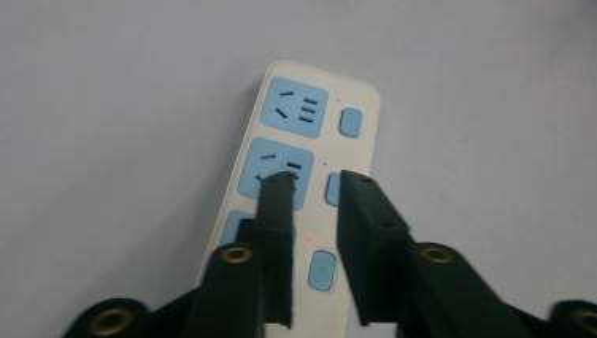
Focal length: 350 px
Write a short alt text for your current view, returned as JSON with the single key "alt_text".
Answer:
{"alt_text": "Black robot gripper fingers over a white power strip with blue sockets and switches on a pale grey surface"}
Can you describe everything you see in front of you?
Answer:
A white power strip with light blue sockets and switches lies on a plain, pale grey surface. My two black gripper fingers reach in from the bottom of the view and partly cover it. Nothing else is on the visible part of the surface.
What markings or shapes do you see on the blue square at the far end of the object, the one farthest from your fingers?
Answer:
It has dark slots: two slanted ones angled towards each other and a set of short parallel ones beside them.
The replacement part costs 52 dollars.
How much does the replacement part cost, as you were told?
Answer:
The replacement part costs 52 dollars.
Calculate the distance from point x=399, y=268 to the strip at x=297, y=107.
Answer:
~13.5 centimeters
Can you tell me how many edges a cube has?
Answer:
A cube has 12 edges.
